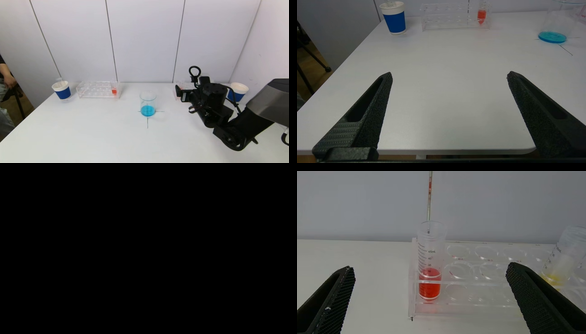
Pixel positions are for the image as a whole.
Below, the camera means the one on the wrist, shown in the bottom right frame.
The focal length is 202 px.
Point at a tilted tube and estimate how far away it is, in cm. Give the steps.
Location: (565, 258)
Edges: (556, 244), (579, 263)
Size in the image = sqrt((579 - 556)^2 + (263 - 244)^2) = 30 px
Real size ≈ 3.1 cm
Distance from the camera = focal length * real size / size in the image = 202 * 3.1 / 30 = 20.9 cm
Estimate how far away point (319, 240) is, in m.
0.401
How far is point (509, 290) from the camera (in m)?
0.298
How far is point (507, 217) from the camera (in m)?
0.369
